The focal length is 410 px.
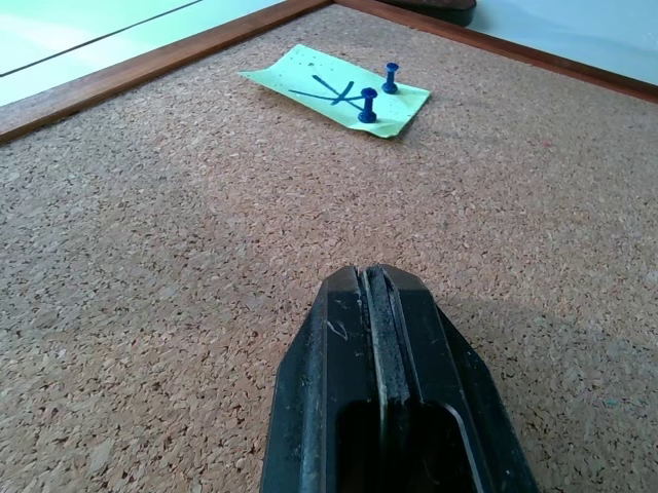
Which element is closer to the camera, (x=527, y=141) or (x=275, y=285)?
(x=275, y=285)

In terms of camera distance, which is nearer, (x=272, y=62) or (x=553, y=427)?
(x=553, y=427)

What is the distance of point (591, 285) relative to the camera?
121mm

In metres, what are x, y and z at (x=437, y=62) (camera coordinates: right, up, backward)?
(0.059, 0.102, -0.219)

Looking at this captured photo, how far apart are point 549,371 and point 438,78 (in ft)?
0.519

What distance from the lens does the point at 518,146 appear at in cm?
17.0

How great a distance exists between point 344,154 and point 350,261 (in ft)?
0.175

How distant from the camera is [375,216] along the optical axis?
134 millimetres

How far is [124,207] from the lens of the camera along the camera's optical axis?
0.126m

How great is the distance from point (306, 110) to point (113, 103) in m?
0.080

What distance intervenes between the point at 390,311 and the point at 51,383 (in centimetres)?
7.7

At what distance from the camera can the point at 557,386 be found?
0.324 feet

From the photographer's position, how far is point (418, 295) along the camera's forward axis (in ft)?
0.261

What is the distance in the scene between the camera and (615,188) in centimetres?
15.5

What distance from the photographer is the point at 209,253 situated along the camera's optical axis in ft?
0.386

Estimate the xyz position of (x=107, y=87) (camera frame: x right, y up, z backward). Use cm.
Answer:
(-9.4, 6.8, -16.8)

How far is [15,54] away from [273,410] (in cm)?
25.2

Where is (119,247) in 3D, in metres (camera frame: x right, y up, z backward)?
(-0.060, 0.000, -0.116)

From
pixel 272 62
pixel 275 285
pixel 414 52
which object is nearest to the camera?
pixel 275 285

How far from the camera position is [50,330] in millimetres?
97

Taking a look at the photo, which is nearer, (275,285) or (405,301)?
(405,301)

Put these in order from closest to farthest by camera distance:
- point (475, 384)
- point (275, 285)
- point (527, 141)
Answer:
1. point (475, 384)
2. point (275, 285)
3. point (527, 141)

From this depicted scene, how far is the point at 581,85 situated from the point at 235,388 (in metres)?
0.233
